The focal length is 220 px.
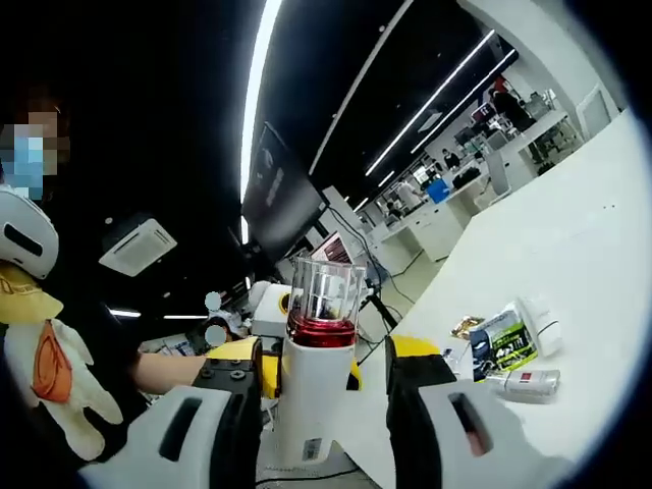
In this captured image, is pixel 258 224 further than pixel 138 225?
No

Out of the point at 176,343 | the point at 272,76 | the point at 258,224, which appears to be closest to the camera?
the point at 258,224

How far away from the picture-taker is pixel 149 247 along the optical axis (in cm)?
218.1

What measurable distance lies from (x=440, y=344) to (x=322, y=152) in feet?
12.915

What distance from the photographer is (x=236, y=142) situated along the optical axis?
7.344 feet

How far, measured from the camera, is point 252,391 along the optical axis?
0.063 meters

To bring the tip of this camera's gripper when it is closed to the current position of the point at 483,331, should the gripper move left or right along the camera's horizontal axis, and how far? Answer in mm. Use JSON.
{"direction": "right", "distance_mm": 305}

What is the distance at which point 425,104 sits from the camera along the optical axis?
3.836 meters

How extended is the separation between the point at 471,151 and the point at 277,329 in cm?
594.1

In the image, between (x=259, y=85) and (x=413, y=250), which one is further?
(x=413, y=250)

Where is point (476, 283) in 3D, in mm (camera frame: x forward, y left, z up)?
(486, -429, -108)

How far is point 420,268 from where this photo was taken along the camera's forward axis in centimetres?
324.4

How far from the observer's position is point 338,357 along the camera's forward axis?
0.352ft

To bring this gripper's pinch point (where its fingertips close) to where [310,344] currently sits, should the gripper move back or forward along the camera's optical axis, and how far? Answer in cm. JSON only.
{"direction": "back", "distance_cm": 2.1}

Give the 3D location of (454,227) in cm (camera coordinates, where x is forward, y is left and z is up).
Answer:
(237.1, -167.8, 22.4)

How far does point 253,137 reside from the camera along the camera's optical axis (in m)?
2.052

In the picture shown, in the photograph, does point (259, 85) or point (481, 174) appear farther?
point (481, 174)

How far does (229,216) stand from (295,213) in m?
3.248

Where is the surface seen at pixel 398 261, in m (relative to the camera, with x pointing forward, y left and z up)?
(3.752, -1.380, -0.292)

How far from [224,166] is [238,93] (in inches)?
42.54

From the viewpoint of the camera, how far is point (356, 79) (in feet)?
7.499

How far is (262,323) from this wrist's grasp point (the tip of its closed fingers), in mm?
127

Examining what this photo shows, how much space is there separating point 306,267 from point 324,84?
2984mm

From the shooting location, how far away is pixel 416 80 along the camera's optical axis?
2.947m

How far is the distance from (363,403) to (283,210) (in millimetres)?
664

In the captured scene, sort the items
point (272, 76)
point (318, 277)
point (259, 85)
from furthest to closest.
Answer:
point (272, 76)
point (259, 85)
point (318, 277)

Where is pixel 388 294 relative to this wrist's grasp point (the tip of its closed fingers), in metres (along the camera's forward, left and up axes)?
(3.108, -1.025, -0.730)
